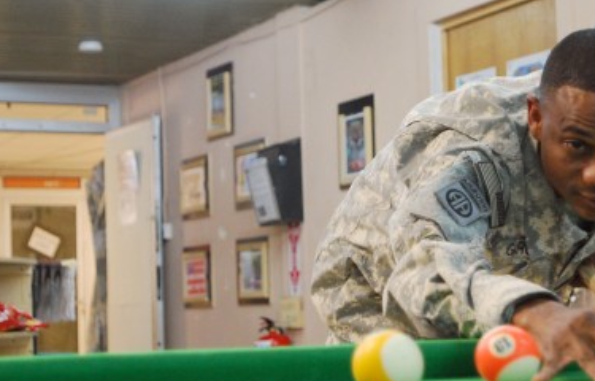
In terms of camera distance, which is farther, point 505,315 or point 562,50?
point 562,50

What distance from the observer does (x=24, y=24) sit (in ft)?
29.5

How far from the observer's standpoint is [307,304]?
856 centimetres

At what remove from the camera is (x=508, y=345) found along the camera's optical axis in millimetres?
1837

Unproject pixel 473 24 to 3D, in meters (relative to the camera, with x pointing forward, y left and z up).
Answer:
(7.04, -0.97, 0.91)

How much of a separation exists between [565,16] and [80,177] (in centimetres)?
1021

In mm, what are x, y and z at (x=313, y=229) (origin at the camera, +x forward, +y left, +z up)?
(8465, -105, -257)

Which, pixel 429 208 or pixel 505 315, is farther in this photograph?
pixel 429 208

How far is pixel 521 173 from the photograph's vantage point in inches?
120

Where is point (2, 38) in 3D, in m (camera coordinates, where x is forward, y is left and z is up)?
(9.39, 2.15, 1.10)

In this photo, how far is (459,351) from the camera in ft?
7.08

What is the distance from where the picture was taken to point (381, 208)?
3.30 meters

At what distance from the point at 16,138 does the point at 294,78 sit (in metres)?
5.30

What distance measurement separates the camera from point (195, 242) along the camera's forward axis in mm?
10115

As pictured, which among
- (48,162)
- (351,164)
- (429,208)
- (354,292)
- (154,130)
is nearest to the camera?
(429,208)

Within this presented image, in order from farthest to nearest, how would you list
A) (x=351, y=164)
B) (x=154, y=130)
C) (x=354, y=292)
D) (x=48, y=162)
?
(x=48, y=162), (x=154, y=130), (x=351, y=164), (x=354, y=292)

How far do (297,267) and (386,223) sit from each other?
5.41 m

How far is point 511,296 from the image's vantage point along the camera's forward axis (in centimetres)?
219

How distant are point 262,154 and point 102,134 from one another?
301 cm

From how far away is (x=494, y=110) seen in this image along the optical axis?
3.11 m

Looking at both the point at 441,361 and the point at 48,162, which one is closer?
the point at 441,361

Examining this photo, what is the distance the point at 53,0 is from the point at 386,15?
2207mm

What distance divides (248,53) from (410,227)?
6880 mm
